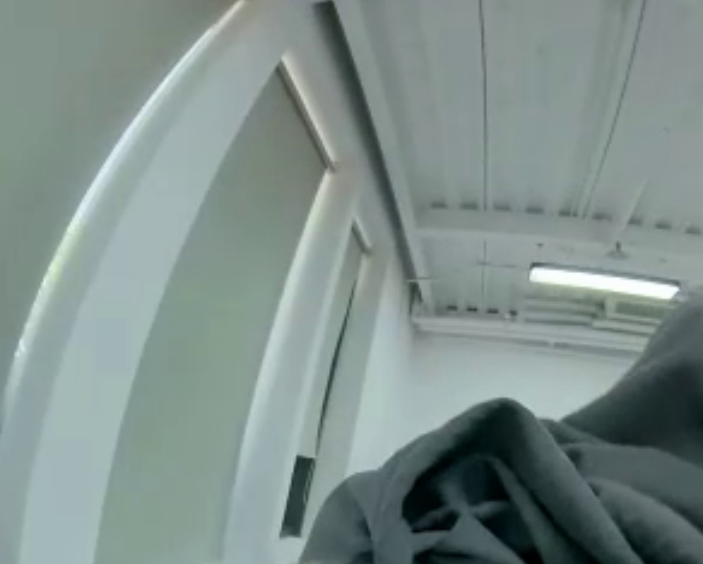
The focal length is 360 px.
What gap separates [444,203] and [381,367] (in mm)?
1279

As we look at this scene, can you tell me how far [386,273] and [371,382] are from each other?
2.598 ft

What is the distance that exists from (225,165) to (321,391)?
1420 mm

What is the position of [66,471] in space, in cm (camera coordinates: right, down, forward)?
(-60.3, 34.6, 58.3)

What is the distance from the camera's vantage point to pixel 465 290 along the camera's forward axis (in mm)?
3470

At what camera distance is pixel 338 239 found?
1855 millimetres

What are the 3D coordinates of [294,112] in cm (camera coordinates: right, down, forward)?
(-27.2, -81.4, 174.6)

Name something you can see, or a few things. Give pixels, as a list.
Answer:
- cloth (641, 485)

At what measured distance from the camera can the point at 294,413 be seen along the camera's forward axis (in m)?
1.434

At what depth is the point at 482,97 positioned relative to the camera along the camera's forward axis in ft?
6.113

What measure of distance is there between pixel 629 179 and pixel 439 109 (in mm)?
1222

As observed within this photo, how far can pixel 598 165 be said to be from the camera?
1.907 m

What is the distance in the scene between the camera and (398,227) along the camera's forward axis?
9.268 ft

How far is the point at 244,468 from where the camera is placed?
1346 mm

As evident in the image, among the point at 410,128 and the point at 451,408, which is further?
the point at 451,408

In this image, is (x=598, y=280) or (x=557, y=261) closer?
(x=598, y=280)

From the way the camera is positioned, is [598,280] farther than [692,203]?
Yes

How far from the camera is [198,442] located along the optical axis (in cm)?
114.2
